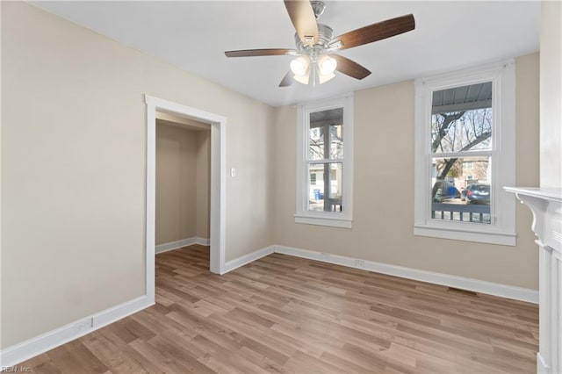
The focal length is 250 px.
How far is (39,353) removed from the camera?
1.87 meters

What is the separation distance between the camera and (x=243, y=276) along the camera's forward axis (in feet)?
11.1

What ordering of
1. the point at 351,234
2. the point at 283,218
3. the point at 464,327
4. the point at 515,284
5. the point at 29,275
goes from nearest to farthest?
the point at 29,275, the point at 464,327, the point at 515,284, the point at 351,234, the point at 283,218

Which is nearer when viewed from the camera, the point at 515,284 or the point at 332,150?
the point at 515,284

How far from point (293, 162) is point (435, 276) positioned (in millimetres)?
2642

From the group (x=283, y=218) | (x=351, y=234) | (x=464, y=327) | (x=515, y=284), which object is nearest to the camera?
(x=464, y=327)

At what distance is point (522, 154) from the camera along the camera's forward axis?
2.67 metres

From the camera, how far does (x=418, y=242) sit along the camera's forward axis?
3275mm

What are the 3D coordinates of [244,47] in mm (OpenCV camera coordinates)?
(-363, -1386, 2449)

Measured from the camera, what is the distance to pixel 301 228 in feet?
14.0

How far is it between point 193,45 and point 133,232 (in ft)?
6.44

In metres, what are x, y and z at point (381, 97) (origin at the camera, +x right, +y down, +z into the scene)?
(1.43, -1.27, 3.50)

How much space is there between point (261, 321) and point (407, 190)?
8.13ft

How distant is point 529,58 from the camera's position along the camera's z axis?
2615 millimetres

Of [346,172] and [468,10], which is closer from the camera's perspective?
[468,10]

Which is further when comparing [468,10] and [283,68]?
[283,68]

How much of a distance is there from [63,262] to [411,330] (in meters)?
3.00

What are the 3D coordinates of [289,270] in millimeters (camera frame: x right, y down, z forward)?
(123, 1235, 3623)

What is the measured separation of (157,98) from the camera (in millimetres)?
2664

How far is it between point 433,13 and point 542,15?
67 cm

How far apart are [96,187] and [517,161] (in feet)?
14.1

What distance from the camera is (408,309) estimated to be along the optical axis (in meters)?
2.52

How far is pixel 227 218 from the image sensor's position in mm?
3645
